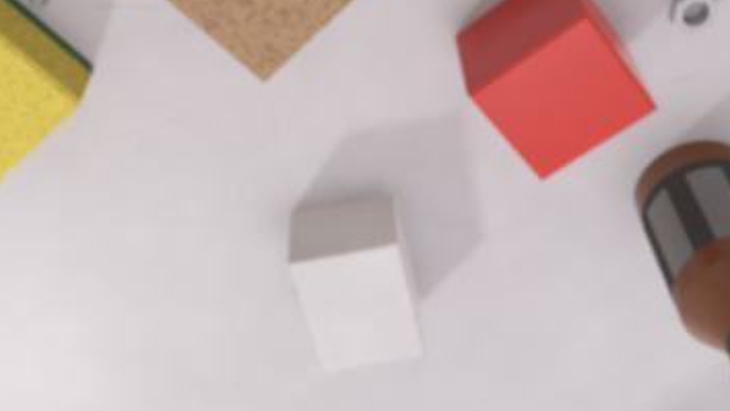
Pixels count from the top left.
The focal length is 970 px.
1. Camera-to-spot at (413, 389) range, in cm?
The spot at (413, 389) sits about 52.8 centimetres away.
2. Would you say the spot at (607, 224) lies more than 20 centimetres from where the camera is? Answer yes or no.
yes
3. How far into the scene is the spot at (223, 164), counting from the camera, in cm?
Maybe 43.9 centimetres.
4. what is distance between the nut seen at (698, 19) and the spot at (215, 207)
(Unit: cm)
Somewhere around 22.3 centimetres.
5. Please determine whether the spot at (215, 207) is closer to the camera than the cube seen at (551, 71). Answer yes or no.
no
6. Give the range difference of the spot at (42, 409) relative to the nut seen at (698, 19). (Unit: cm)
The spot at (42, 409) sits 13.2 centimetres further back.
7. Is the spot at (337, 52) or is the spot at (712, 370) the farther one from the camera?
The spot at (712, 370) is the more distant one.
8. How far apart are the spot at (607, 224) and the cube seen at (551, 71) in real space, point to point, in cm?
approx 12.9 centimetres
